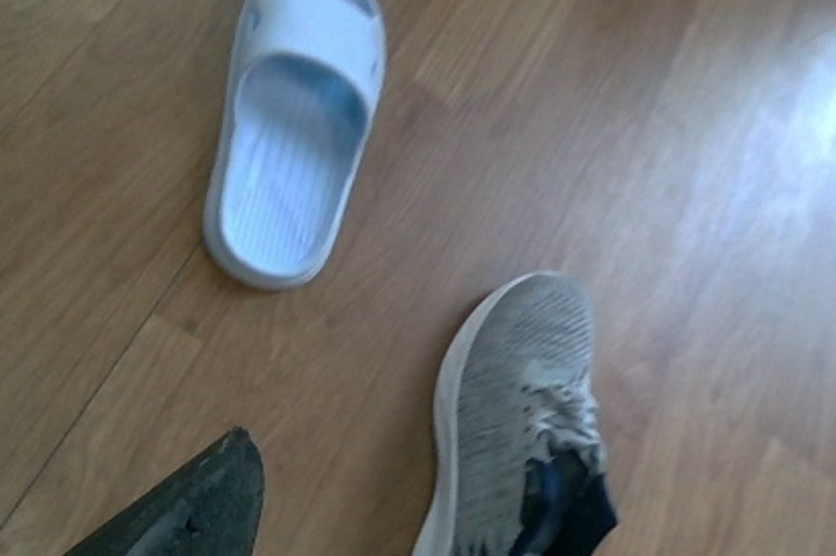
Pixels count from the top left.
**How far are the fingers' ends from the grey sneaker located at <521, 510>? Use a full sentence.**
From the fingertips, the distance to the grey sneaker located at <521, 510> comes to 0.360 metres.

